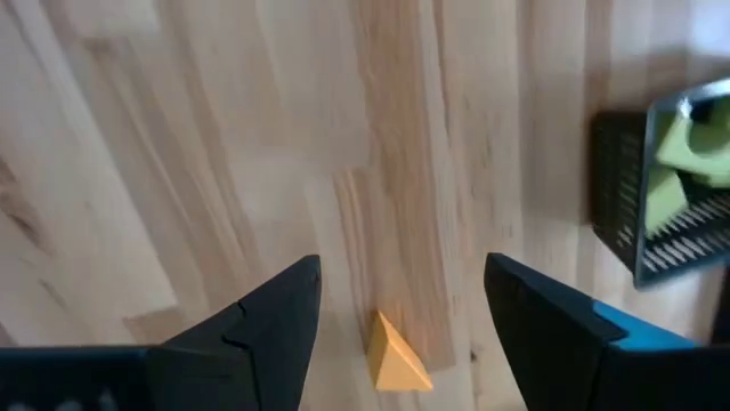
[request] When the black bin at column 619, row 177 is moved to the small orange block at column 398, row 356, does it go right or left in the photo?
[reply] Left.
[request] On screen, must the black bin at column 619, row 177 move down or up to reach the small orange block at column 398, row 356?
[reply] Down.
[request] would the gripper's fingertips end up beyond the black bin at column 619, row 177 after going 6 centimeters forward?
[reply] No.
